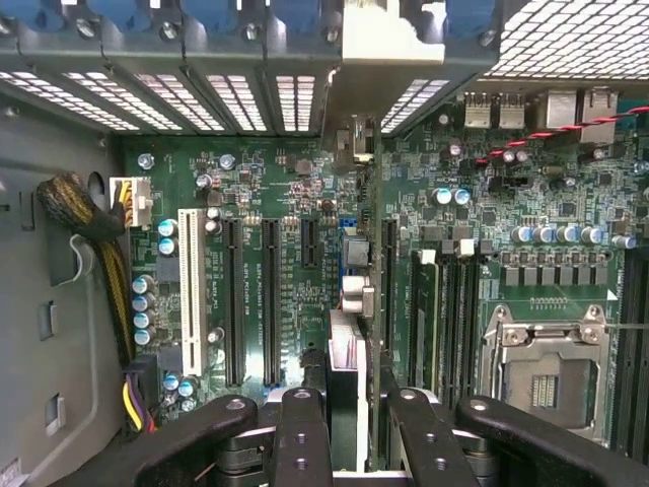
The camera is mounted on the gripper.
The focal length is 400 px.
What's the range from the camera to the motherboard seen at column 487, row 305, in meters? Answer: The distance from the camera to the motherboard seen at column 487, row 305 is 0.223 m.
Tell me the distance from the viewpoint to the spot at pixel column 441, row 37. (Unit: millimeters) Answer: The distance between the lens and the spot at pixel column 441, row 37 is 101 mm.
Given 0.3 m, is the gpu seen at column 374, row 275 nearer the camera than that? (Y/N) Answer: Y
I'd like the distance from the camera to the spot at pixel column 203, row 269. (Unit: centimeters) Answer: In camera coordinates, the spot at pixel column 203, row 269 has a depth of 20.7 cm.
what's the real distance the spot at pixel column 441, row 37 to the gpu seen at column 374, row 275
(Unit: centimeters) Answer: distance from the spot at pixel column 441, row 37 to the gpu seen at column 374, row 275 is roughly 7.0 cm
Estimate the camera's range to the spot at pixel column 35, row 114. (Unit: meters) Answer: Measured from the camera, the spot at pixel column 35, row 114 is 0.145 m away.
